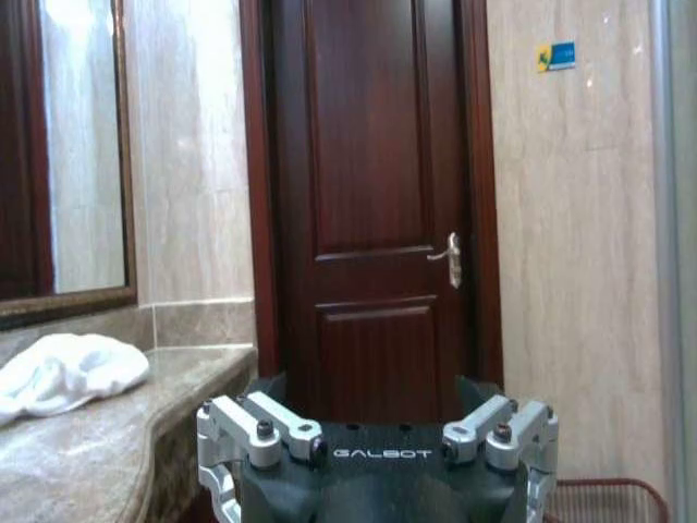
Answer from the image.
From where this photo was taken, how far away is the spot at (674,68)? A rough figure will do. 113 cm
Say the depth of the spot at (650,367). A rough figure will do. 117 cm
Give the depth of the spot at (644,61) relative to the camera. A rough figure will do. 117 cm
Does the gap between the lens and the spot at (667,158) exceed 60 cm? Yes
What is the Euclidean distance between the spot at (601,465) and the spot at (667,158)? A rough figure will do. 78 cm
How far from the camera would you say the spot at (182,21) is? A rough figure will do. 128 cm
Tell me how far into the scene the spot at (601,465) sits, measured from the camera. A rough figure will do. 118 cm
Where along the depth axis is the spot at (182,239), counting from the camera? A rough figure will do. 128 cm
